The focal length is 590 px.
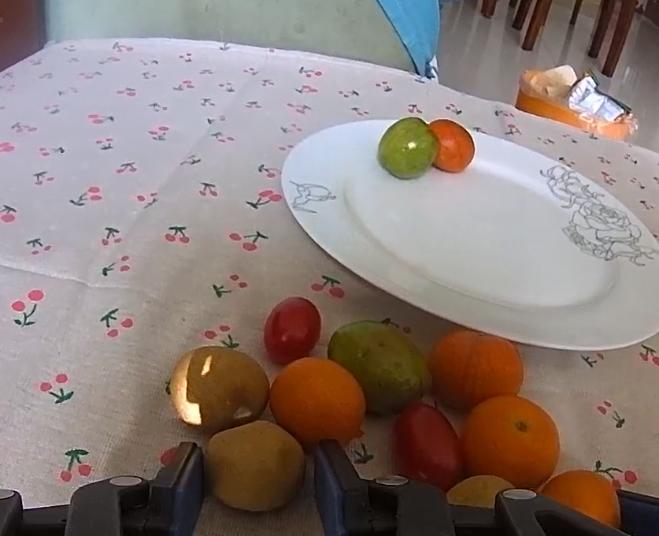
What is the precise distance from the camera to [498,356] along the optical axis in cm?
19.5

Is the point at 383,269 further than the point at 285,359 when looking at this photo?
Yes

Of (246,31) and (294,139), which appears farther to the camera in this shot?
(246,31)

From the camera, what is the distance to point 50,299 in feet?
0.682

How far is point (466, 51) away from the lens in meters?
1.941

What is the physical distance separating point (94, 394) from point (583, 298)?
0.693 feet

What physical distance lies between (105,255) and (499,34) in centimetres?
234.0

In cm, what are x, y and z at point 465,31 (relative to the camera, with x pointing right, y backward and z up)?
(54.7, -214.1, 92.5)

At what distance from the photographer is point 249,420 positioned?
0.552 ft

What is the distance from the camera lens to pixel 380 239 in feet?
0.858

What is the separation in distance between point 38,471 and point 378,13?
0.393 m

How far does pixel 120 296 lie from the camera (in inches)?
8.44

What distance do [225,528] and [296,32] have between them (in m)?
0.388

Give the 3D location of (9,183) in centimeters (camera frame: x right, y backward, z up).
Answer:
(-15.9, -26.3, 4.6)

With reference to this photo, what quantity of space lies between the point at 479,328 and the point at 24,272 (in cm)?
17.9

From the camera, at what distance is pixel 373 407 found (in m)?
0.185

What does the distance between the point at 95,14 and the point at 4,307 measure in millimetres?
343

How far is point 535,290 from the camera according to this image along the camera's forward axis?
10.10 inches

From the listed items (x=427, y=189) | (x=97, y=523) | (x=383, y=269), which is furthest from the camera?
(x=427, y=189)

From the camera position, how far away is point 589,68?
2123mm

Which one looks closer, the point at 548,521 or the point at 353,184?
the point at 548,521

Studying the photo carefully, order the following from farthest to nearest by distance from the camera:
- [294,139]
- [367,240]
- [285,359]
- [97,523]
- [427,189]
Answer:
1. [294,139]
2. [427,189]
3. [367,240]
4. [285,359]
5. [97,523]

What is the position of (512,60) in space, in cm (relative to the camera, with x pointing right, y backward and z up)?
(66.9, -196.0, 74.9)
